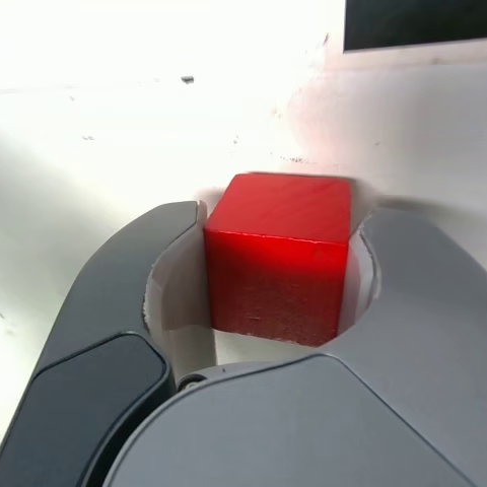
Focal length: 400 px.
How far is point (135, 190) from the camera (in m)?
0.17
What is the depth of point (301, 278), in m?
0.11
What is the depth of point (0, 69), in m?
0.16
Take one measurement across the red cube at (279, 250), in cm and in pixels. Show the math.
Real size ~ 5.8 cm
Edges: (264, 337), (293, 174)
Size in pixels = sqrt((293 - 264)**2 + (337 - 174)**2) = 166 px
